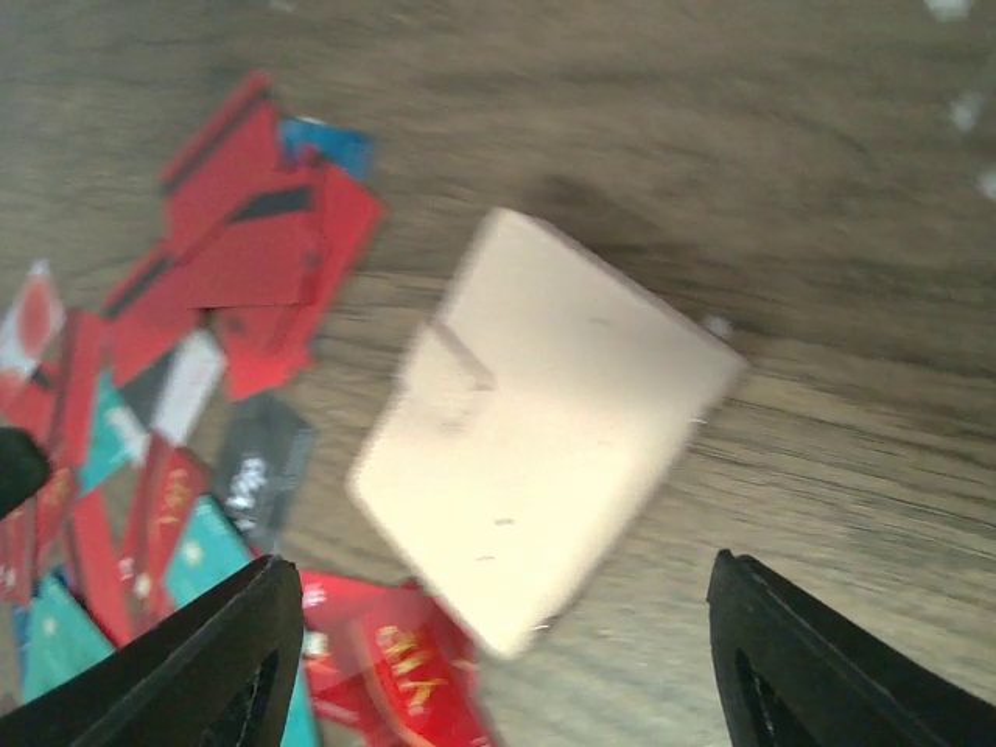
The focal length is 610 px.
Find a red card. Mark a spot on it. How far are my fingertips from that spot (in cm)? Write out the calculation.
Where the fingertips would meet: pixel (505, 592), depth ≈ 9.5 cm
Red card: pixel (91, 559), depth ≈ 32.9 cm
Ahead = object depth - fingertip depth = 32.9 - 9.5 = 23.4 cm
Right of the fingertips ≈ -22.3 cm
Down from the fingertips ≈ 6.7 cm
Straight-line distance = sqrt(ahead^2 + right^2 + down^2) = sqrt(23.4^2 + (-22.3)^2 + 6.7^2) = 33.0 cm
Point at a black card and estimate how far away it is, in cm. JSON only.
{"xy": [268, 447], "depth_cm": 24.9}
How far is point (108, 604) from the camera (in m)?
0.316
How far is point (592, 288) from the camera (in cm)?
15.1
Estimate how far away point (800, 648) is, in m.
0.068
